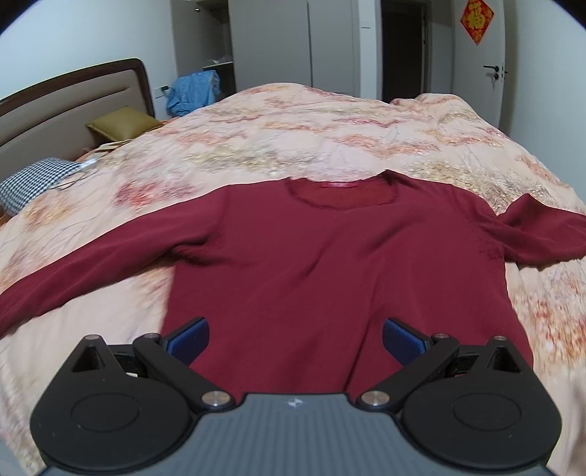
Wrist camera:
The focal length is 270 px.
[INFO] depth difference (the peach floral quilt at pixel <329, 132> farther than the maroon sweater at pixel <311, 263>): 46.4 cm
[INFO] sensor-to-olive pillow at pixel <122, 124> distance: 126.3 cm
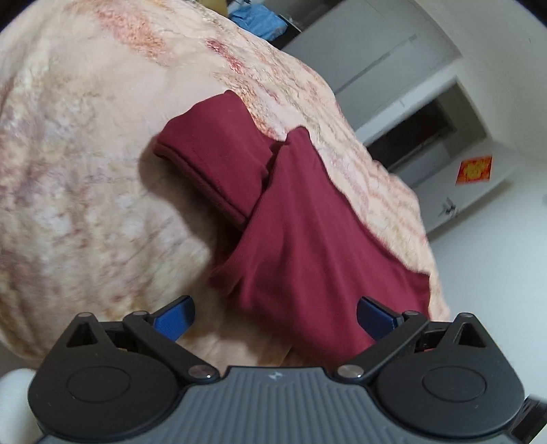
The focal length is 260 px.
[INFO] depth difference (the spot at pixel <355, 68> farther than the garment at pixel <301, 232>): 210.9 cm
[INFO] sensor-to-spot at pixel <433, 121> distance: 349.2 cm
